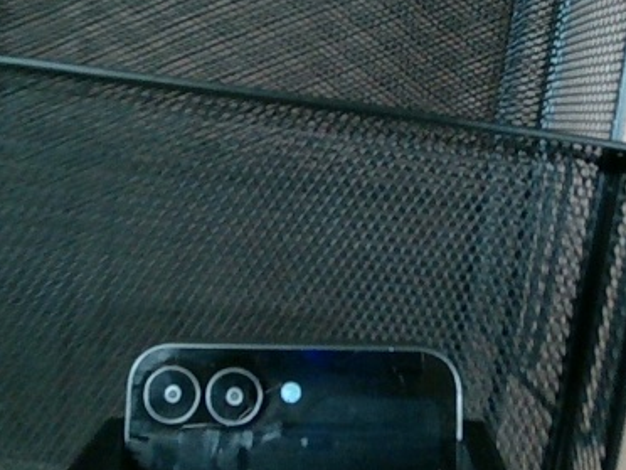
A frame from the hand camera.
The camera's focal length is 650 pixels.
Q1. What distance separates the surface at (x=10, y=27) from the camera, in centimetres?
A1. Close to 29.2cm.

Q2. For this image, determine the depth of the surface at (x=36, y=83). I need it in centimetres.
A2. 16.2cm from the camera.

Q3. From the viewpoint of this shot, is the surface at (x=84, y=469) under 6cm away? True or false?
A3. False.

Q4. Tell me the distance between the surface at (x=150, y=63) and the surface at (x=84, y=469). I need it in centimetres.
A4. The distance is about 20.8cm.

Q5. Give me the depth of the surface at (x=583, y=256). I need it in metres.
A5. 0.191m.

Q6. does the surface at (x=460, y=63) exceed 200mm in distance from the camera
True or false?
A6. True.

